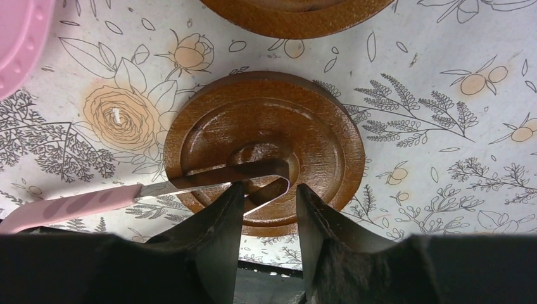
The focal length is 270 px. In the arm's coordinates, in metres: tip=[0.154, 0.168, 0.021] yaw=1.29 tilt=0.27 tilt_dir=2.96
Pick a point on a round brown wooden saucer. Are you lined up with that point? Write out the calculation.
Round brown wooden saucer: pixel (266, 121)
Going straight down, the gripper lands at: (270, 177)
Gap right in the image ≈ -0.001 m
Gap up in the image ≈ 0.036 m
Image right, in the arm's axes = (cos(yaw), sin(yaw)) = (cos(1.29), sin(1.29)) = (0.277, 0.961)
Image up, in the arm's axes = (-sin(yaw), cos(yaw)) = (-0.961, 0.277)
Move = gap right × image right + gap up × image up = -0.001 × (0.277, 0.961) + 0.036 × (-0.961, 0.277) = (-0.035, 0.009) m
Target = tip + move = (0.154, 0.168) + (-0.035, 0.009) = (0.119, 0.177) m
Distance to move = √((-0.035)² + 0.009²) = 0.036 m
Lined up (within 0.02 m)? 0.036 ≥ 0.02, so no
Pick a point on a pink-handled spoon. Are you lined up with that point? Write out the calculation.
Pink-handled spoon: pixel (69, 205)
Going straight down, the gripper lands at: (270, 177)
Gap right in the image ≈ -0.118 m
Gap up in the image ≈ -0.013 m
Image right, in the arm's axes = (cos(yaw), sin(yaw)) = (cos(1.29), sin(1.29)) = (0.277, 0.961)
Image up, in the arm's axes = (-sin(yaw), cos(yaw)) = (-0.961, 0.277)
Move = gap right × image right + gap up × image up = -0.118 × (0.277, 0.961) + (-0.013) × (-0.961, 0.277) = (-0.020, -0.117) m
Target = tip + move = (0.154, 0.168) + (-0.020, -0.117) = (0.134, 0.051) m
Distance to move = √((-0.020)² + (-0.117)²) = 0.119 m
Lined up (within 0.02 m)? 0.119 ≥ 0.02, so no
